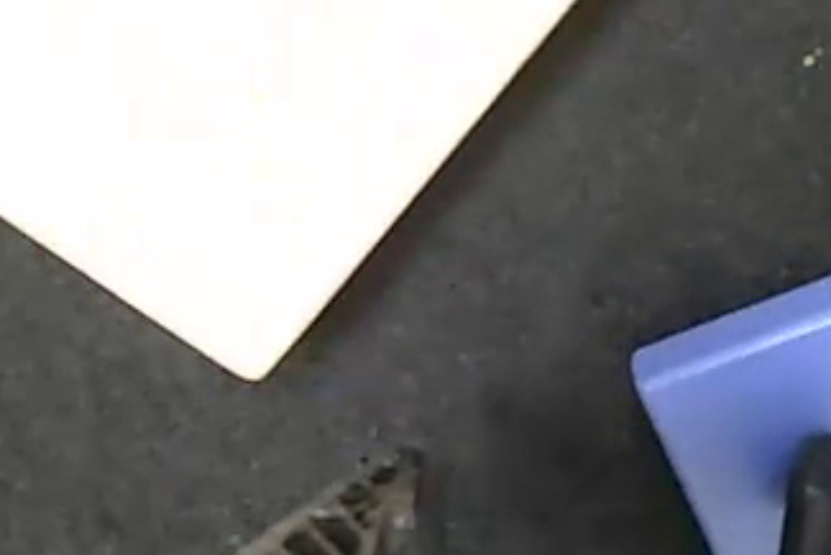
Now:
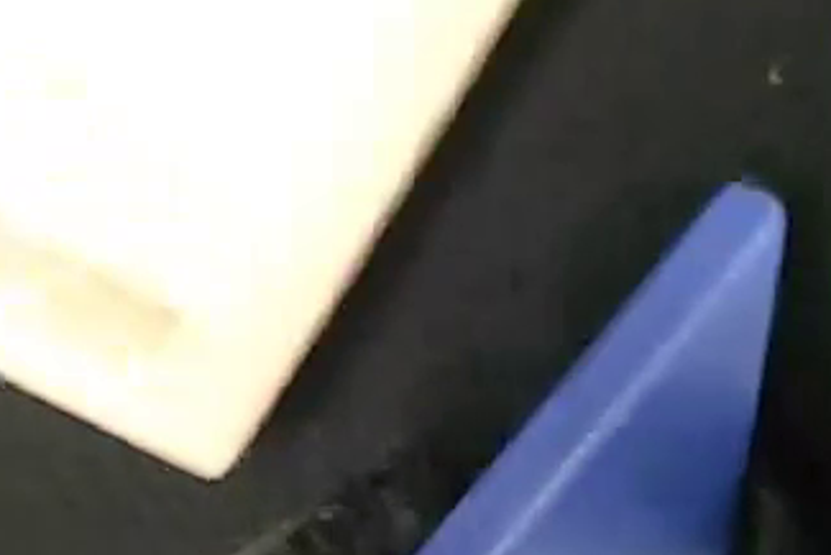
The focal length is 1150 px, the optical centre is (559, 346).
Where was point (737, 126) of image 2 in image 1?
[772, 109]
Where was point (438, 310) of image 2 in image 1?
[477, 249]
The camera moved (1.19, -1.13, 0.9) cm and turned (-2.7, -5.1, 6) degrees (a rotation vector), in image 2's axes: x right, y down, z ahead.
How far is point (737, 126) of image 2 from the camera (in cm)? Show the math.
In image 1: (772, 109)
Lens distortion: small
Without the rotation = (772, 109) rotated by (2.7, 5.1, -6) degrees = (853, 19)
Parallax in x = 853 - 737 = 116 px
Pixels from centre = 853 - 559 = 294 px
Depth = (focal length · move right - pixels from centre · move ahead) / parallax = (1150 · 1.19 - 294 · 0.9) / 116 = (1368.5 - 264.6) / 116 = 1103.9 / 116 = 9.5 cm
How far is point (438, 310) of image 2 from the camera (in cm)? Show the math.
In image 1: (477, 249)
Lens distortion: small
Without the rotation = (477, 249) rotated by (2.7, 5.1, -6) degrees = (567, 198)
Parallax in x = 567 - 438 = 129 px
Pixels from centre = 567 - 559 = 8 px
Depth = (focal length · move right - pixels from centre · move ahead) / parallax = (1150 · 1.19 - 8 · 0.9) / 129 = (1368.5 - 7.2) / 129 = 1361.3 / 129 = 10.6 cm
